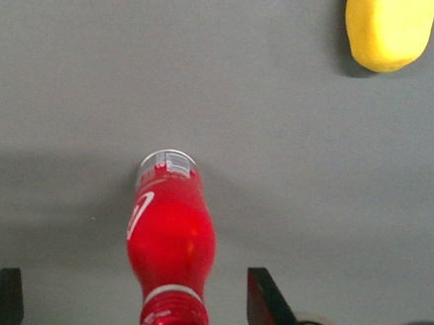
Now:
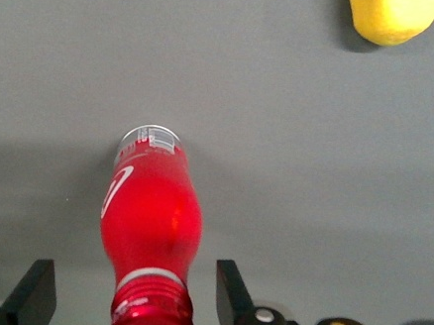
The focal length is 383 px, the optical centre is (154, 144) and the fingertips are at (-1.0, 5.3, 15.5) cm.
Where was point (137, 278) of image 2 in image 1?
[161, 293]
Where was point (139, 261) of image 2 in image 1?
[162, 278]
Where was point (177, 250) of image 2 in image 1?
[194, 268]
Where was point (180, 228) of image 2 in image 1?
[196, 247]
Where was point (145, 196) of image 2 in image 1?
[165, 220]
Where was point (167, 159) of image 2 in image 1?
[184, 183]
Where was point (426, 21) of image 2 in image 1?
[417, 51]
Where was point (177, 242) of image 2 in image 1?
[194, 262]
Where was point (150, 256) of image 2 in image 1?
[171, 274]
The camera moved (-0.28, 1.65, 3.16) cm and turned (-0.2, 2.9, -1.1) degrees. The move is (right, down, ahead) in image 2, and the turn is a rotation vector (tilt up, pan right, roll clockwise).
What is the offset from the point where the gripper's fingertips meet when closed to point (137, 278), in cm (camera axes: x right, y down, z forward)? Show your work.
Same point in image 1: (161, 293)
Lens distortion: small, but there's too little parallax to triangulate reliably
Depth by eye ≈ 12.9 cm
Right of the camera = (x − centre x) × depth ÷ focal length = (137 − 154) × 12.9 ÷ 383 = -0.6 cm
Down from the camera = (y − centre y) × depth ÷ focal length = (278 − 144) × 12.9 ÷ 383 = 4.5 cm
Offset = (right, down, depth) − fingertips = (-0.6, 4.5, 12.9) − (-1.0, 5.3, 15.5) = (0.4, -0.8, -2.6) cm
Between the fingers? maybe
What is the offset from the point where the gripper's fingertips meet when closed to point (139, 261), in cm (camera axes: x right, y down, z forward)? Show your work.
Same point in image 1: (162, 278)
Lens distortion: small, but there's too little parallax to triangulate reliably
Depth by eye ≈ 14.2 cm
Right of the camera = (x − centre x) × depth ÷ focal length = (139 − 154) × 14.2 ÷ 383 = -0.6 cm
Down from the camera = (y − centre y) × depth ÷ focal length = (261 − 144) × 14.2 ÷ 383 = 4.3 cm
Offset = (right, down, depth) − fingertips = (-0.6, 4.3, 14.2) − (-1.0, 5.3, 15.5) = (0.4, -1.0, -1.3) cm
Between the fingers? maybe
